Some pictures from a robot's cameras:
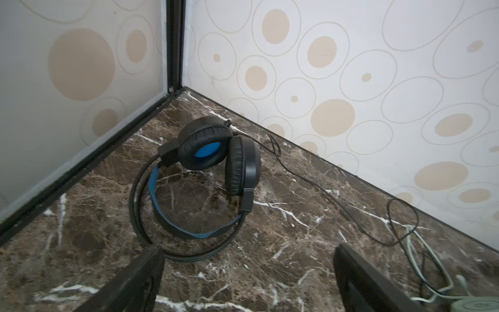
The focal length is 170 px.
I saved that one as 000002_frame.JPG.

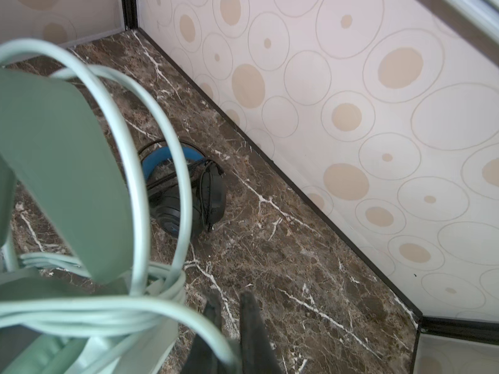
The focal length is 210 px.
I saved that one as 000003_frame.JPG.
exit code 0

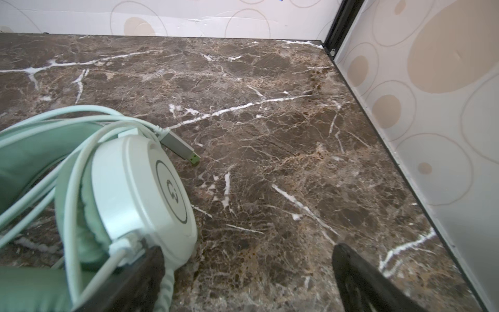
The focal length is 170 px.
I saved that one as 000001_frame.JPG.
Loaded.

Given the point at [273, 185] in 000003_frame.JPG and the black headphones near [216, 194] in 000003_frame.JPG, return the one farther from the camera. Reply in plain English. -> The point at [273, 185] in 000003_frame.JPG sits farther back.
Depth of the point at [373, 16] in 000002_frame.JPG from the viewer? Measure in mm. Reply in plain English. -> Approximately 317 mm.
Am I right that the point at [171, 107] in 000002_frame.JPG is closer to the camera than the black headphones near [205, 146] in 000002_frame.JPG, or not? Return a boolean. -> False
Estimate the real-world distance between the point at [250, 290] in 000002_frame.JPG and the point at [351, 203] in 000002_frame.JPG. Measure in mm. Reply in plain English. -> Just about 322 mm.
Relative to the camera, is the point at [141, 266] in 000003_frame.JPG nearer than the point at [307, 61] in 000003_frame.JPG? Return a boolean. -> True
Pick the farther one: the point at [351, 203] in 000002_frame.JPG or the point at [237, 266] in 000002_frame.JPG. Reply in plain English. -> That's the point at [351, 203] in 000002_frame.JPG.
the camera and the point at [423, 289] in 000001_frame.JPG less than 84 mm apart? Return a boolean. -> False
